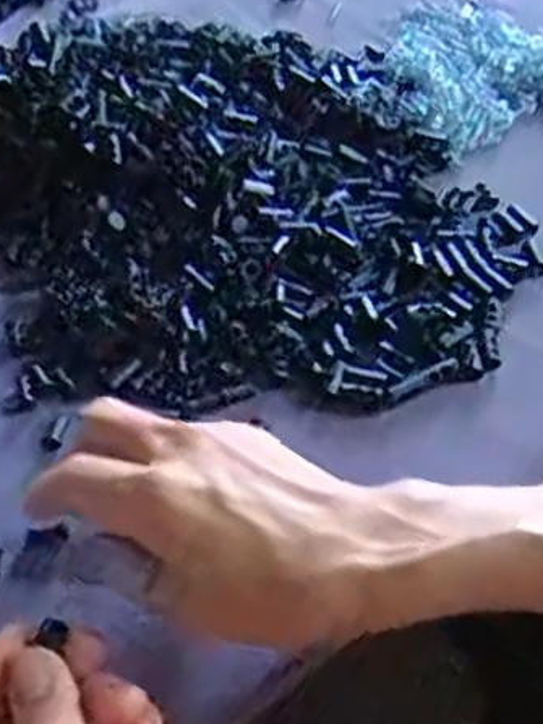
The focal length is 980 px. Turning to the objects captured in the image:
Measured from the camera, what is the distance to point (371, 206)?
0.500 metres

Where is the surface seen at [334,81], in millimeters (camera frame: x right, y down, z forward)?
(38, -166, 576)

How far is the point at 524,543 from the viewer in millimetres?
302

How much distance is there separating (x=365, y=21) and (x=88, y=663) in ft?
1.508

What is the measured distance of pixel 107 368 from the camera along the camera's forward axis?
0.441 metres

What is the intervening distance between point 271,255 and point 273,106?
11.8cm

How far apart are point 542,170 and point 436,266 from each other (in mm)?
106

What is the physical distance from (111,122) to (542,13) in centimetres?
29.4

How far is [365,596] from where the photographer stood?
12.17 inches

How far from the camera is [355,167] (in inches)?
20.55

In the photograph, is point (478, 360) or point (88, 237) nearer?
point (478, 360)

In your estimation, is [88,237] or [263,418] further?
[88,237]

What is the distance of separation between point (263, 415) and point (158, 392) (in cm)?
4.8

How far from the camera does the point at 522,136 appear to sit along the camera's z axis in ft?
1.789

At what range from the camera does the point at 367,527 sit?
0.312 metres

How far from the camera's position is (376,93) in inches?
22.31

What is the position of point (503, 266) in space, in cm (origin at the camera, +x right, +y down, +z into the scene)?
(11.5, -4.7, 47.6)

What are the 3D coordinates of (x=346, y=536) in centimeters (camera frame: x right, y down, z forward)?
(2.4, 5.5, 30.8)

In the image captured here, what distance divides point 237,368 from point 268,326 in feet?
0.086

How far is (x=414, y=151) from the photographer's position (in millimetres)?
527
